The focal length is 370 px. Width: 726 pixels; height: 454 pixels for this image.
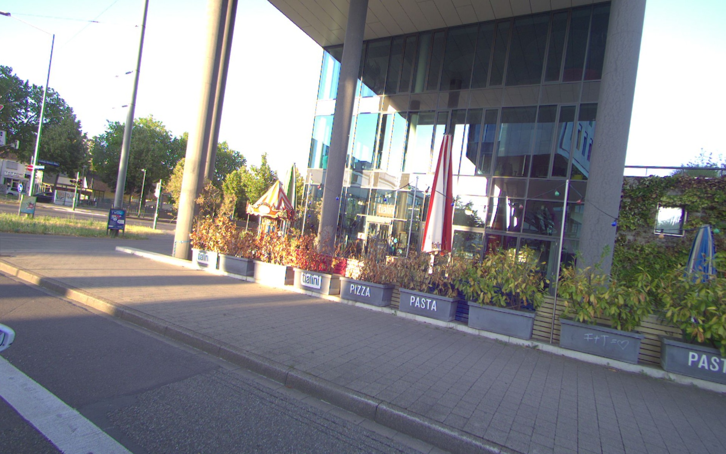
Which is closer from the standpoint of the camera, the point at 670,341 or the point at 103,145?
the point at 670,341

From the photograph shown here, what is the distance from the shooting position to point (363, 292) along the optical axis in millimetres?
7260

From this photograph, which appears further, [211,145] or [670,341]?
[211,145]

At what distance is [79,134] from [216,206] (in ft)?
174

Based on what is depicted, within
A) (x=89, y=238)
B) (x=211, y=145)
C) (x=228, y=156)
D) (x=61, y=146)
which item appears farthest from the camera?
(x=228, y=156)

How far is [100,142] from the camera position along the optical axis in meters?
61.1

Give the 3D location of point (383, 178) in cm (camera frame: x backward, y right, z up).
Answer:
(-1714, 87, 258)

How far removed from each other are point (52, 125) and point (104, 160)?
1091 cm

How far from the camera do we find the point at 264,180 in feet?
101

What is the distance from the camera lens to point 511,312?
593cm

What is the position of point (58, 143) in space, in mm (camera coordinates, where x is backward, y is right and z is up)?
(-47264, -38735, 11367)

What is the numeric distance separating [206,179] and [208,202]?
2.69 ft

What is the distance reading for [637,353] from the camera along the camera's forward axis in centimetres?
512

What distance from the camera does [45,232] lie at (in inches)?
574

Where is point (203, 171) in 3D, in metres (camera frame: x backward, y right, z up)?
(-11.71, -5.04, 1.97)

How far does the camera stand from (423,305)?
668cm

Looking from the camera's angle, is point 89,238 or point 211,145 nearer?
point 211,145

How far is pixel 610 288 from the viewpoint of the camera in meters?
5.62

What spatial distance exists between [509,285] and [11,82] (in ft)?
231

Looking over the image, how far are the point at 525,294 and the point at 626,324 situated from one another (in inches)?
55.0

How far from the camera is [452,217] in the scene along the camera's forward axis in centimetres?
1072

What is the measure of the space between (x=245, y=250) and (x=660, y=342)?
8.19 m

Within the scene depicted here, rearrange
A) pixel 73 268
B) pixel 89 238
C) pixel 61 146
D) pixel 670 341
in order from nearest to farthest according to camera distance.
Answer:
pixel 670 341 → pixel 73 268 → pixel 89 238 → pixel 61 146
